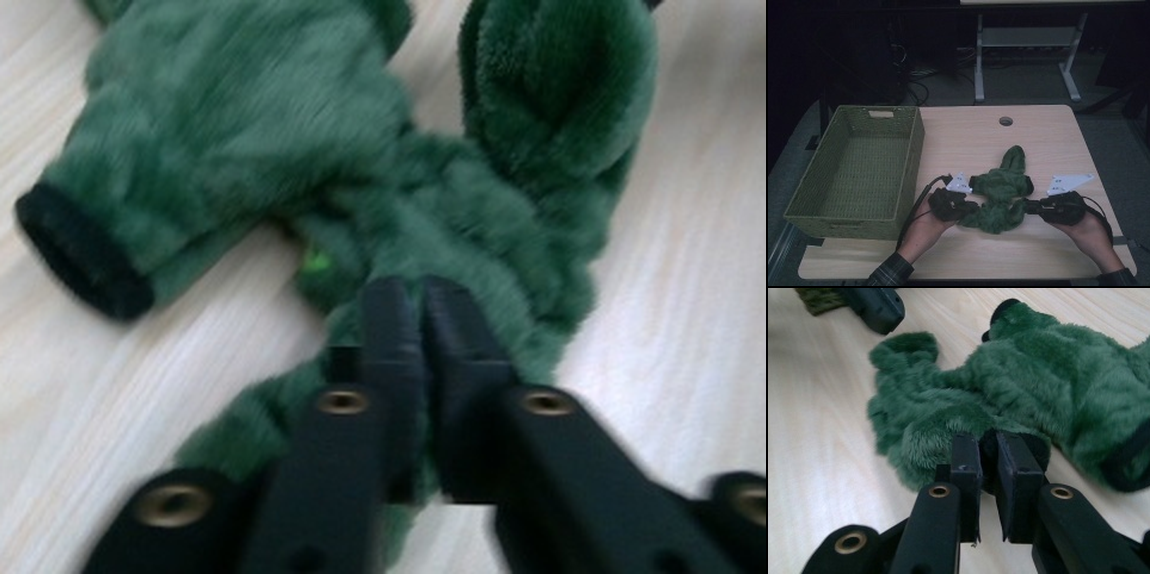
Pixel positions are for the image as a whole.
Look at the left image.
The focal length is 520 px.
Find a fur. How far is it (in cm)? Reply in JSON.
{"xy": [439, 235], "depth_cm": 16.1}
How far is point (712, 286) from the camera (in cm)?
20.0
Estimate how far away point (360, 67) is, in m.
0.173
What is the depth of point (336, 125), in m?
0.162
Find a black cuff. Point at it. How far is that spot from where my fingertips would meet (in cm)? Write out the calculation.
Where the fingertips would meet: at (413, 316), depth ≈ 11.2 cm
Black cuff: at (79, 255), depth ≈ 14.8 cm
Forward = object depth - fingertip depth = 14.8 - 11.2 = 3.6 cm
Right of the fingertips ≈ -9.2 cm
Down from the fingertips ≈ -1.6 cm
Distance = √(forward² + right² + down²) = √(3.6² + (-9.2)² + (-1.6)²) = 10.0 cm
